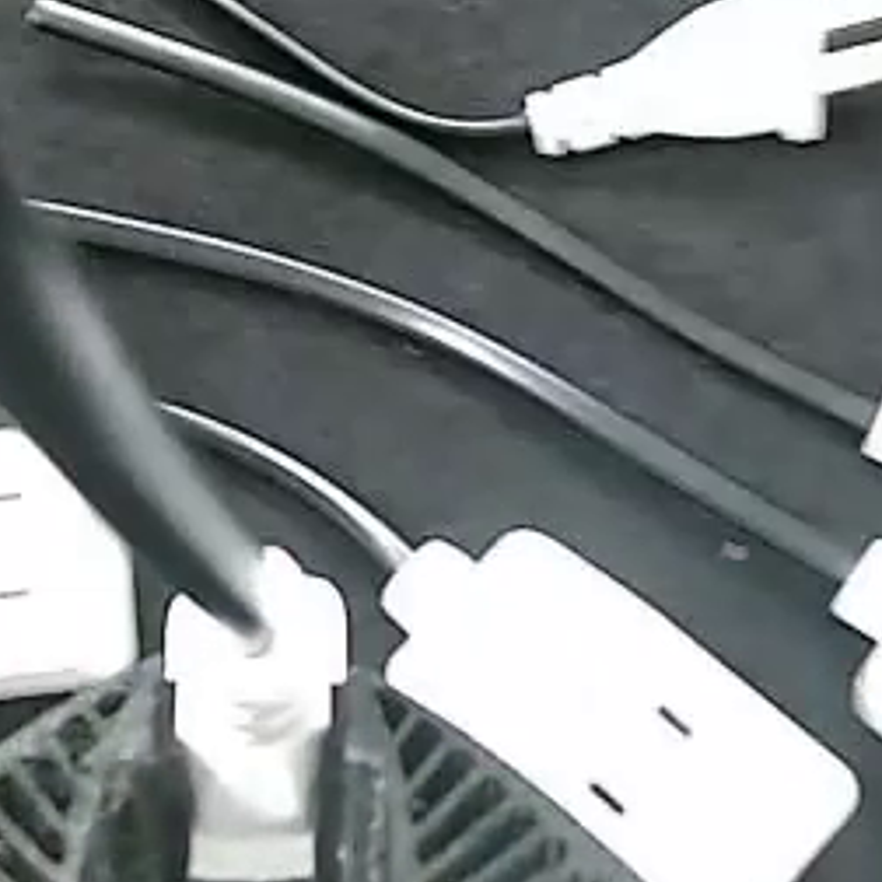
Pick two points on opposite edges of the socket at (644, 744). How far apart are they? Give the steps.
Actual size: about 5.5 cm
Edges: (415, 560), (799, 869)
Size in pixels = sqrt((799 - 415)^2 + (869 - 560)^2) = 493 px
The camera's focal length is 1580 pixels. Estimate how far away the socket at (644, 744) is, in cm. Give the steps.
Distance from the camera = focal length * actual size / size in pixels = 1580 * 5.5 / 493 = 17.6 cm
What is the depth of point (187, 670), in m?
0.12
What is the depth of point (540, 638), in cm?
18.4
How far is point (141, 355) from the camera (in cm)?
21.4
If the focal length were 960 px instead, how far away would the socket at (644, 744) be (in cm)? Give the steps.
Distance from the camera = focal length * actual size / size in pixels = 960 * 5.5 / 493 = 10.7 cm
